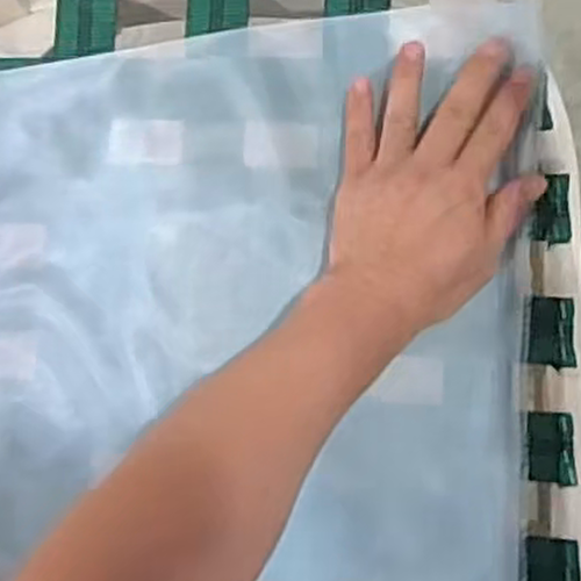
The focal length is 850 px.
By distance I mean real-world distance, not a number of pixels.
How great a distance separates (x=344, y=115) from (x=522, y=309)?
17.0 cm

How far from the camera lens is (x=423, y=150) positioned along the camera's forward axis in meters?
0.517

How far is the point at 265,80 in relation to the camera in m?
0.576

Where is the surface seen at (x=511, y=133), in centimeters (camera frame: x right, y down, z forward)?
(13.5, -9.6, 52.7)

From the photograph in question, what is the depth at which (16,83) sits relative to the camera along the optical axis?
1.964ft

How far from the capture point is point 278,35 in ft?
1.905

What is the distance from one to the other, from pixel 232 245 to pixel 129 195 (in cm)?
8.0

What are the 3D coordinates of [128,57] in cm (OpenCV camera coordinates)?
(-11.3, -16.1, 59.0)

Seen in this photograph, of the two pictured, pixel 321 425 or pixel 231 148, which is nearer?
pixel 321 425

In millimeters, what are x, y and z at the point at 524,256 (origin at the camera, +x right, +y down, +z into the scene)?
(148, -21, 543)

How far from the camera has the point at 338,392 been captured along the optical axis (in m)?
0.458

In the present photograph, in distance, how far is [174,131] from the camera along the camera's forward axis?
1.899 feet

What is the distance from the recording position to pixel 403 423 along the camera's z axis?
544 millimetres

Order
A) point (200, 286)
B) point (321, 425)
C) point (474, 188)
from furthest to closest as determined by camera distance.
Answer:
1. point (200, 286)
2. point (474, 188)
3. point (321, 425)

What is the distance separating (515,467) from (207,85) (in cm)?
32.1

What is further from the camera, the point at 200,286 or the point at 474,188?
the point at 200,286

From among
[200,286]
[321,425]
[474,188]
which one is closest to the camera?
[321,425]

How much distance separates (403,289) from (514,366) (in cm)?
10.5

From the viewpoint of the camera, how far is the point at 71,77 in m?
0.594

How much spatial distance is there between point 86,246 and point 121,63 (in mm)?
130

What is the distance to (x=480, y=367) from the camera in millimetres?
542

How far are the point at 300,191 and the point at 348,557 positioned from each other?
240mm
